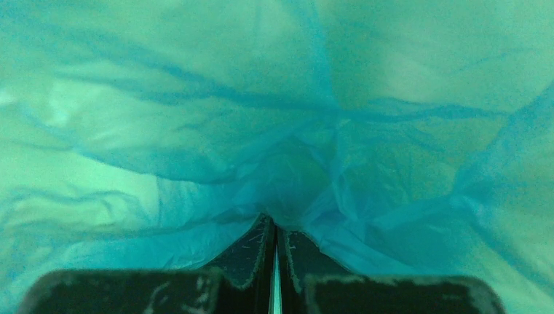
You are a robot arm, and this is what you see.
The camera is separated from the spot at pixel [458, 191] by 13 centimeters.
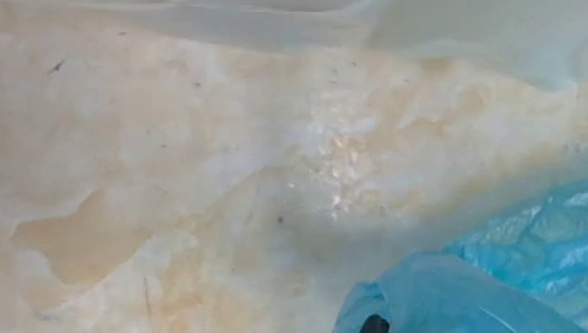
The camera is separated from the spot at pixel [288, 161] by 28 centimeters.
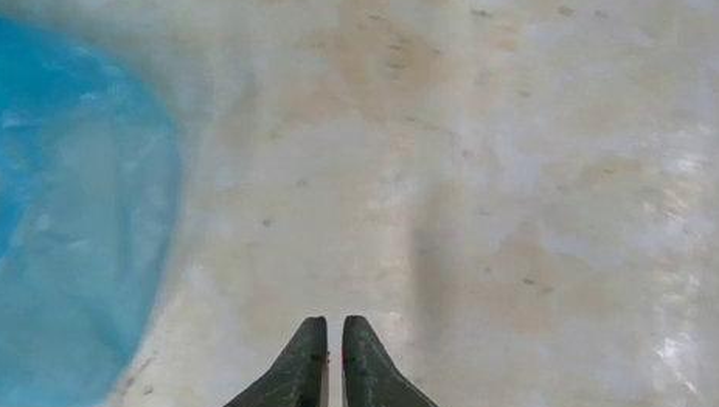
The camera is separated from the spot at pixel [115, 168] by 23 centimeters.
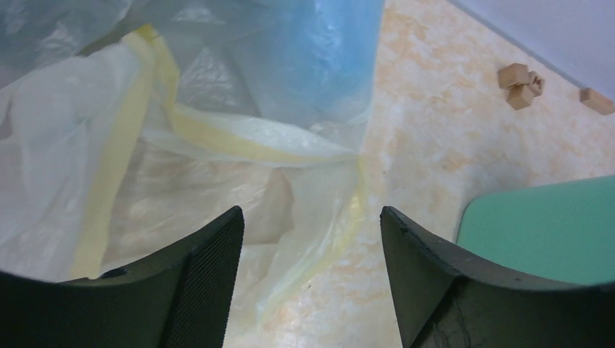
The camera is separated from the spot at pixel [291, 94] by 28 centimeters.
